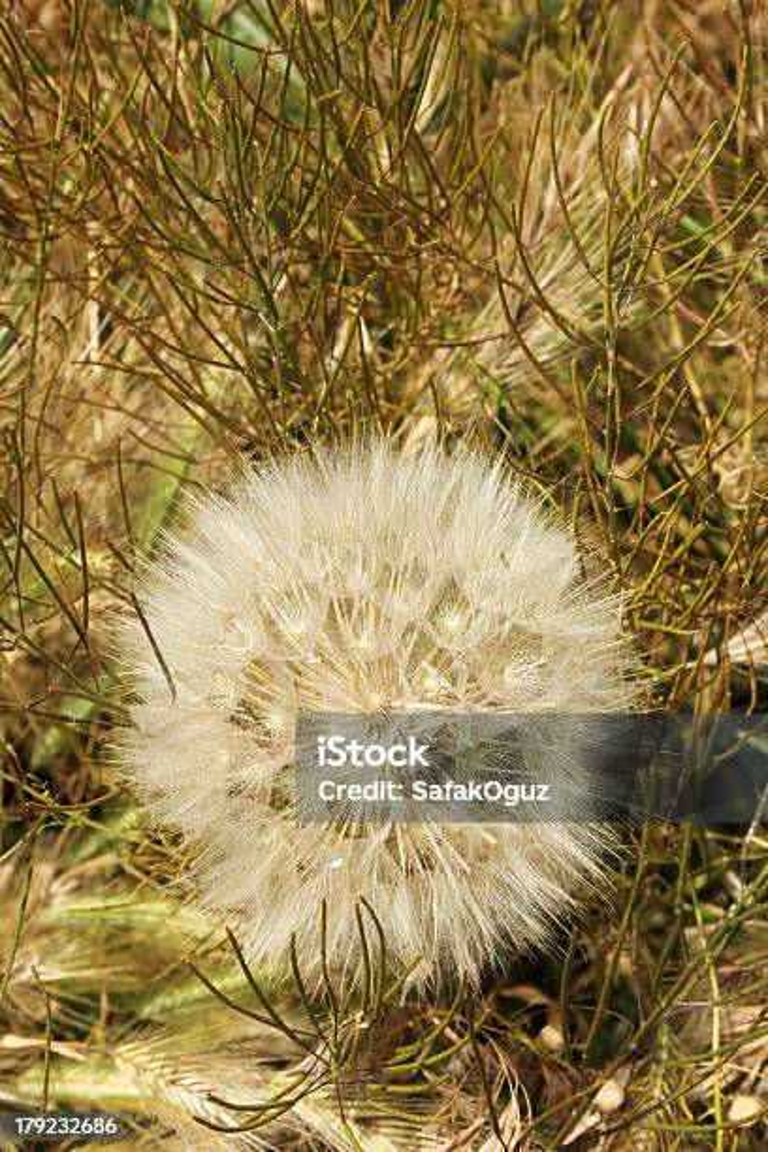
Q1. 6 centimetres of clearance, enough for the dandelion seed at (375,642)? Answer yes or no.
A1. no

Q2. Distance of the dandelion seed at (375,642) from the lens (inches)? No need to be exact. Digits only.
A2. 12

